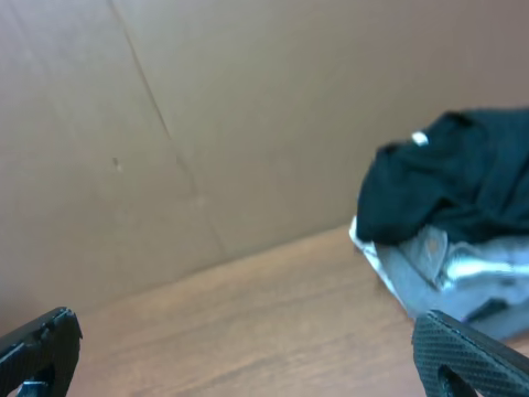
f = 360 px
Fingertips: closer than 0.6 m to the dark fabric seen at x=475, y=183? Yep.
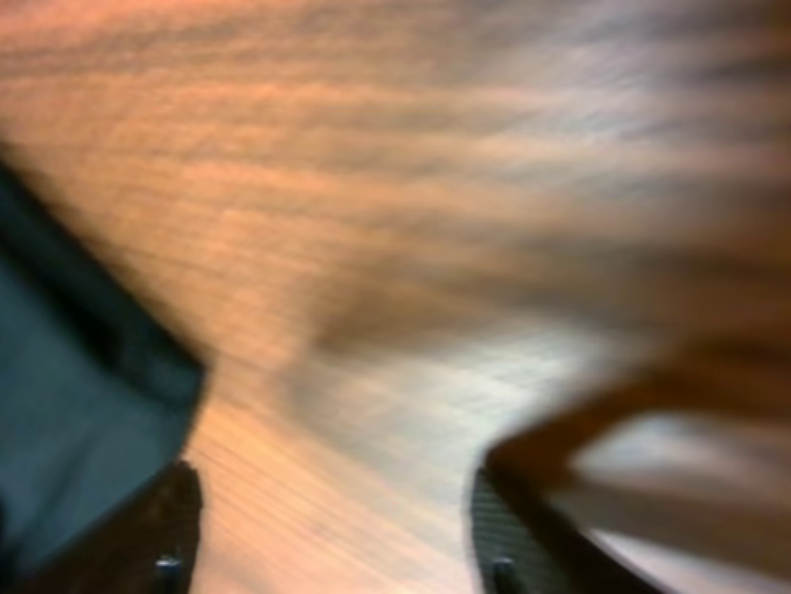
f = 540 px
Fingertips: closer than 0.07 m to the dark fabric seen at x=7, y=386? Nope.
